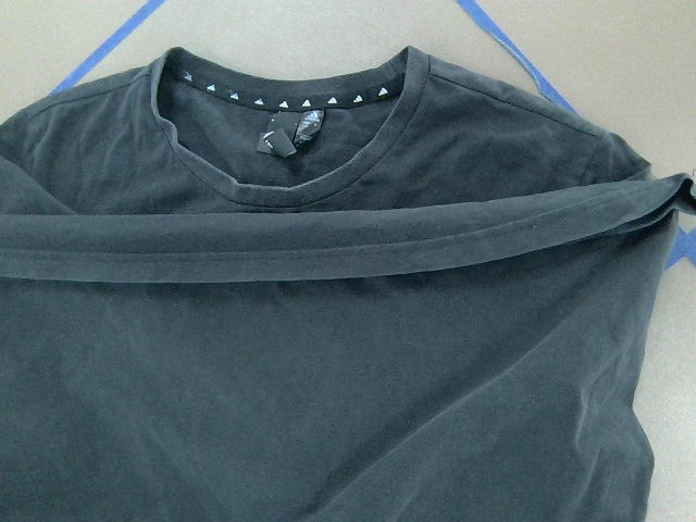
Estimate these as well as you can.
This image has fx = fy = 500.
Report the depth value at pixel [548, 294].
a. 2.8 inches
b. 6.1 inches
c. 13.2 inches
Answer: c.
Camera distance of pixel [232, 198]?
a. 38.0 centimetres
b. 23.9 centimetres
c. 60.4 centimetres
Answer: a.
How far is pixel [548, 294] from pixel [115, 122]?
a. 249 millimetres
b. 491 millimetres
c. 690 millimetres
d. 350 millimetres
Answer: d.
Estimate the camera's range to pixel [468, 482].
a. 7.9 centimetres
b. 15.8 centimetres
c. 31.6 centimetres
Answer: c.
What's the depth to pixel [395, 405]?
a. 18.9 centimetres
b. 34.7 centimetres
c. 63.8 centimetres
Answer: b.
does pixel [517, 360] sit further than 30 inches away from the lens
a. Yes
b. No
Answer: b.
